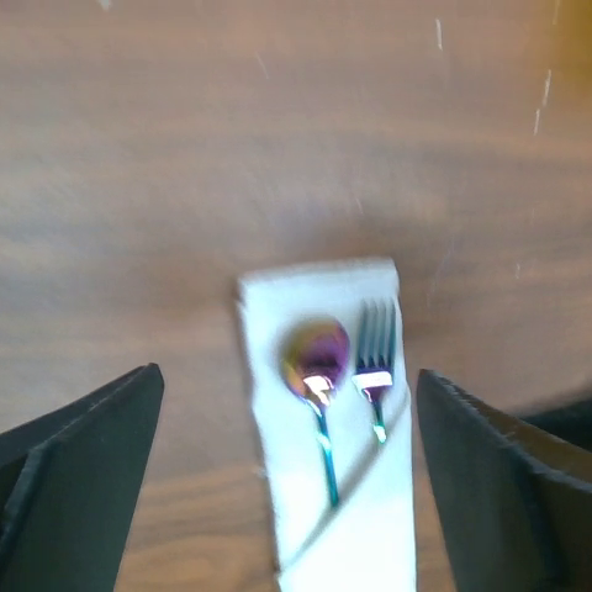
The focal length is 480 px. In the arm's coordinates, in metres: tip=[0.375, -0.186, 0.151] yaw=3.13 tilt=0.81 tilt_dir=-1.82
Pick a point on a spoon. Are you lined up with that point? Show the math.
Spoon: at (315, 358)
Spot straight below the gripper: (242, 330)
Error right in the image ≈ 0.038 m
Error up in the image ≈ -0.015 m
Image right, in the arm's axes = (cos(yaw), sin(yaw)) = (cos(3.13), sin(3.13)) = (-1.000, 0.012)
Image up, in the arm's axes = (-sin(yaw), cos(yaw)) = (-0.012, -1.000)
Move = error right × image right + error up × image up = 0.038 × (-1.000, 0.012) + (-0.015) × (-0.012, -1.000) = (-0.038, 0.015) m
Target = tip + move = (0.375, -0.186) + (-0.038, 0.015) = (0.337, -0.171) m
Distance to move = √((-0.038)² + 0.015²) = 0.041 m
Lined up (within 0.02 m)? 0.041 ≥ 0.02, so no
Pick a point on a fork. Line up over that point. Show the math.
Fork: at (373, 379)
Spot straight below the gripper: (242, 330)
Error right in the image ≈ 0.075 m
Error up in the image ≈ -0.030 m
Image right, in the arm's axes = (cos(yaw), sin(yaw)) = (cos(3.13), sin(3.13)) = (-1.000, 0.012)
Image up, in the arm's axes = (-sin(yaw), cos(yaw)) = (-0.012, -1.000)
Move = error right × image right + error up × image up = 0.075 × (-1.000, 0.012) + (-0.030) × (-0.012, -1.000) = (-0.075, 0.031) m
Target = tip + move = (0.375, -0.186) + (-0.075, 0.031) = (0.300, -0.155) m
Distance to move = √((-0.075)² + 0.031²) = 0.081 m
Lined up already (within 0.02 m)? 0.081 ≥ 0.02, so no
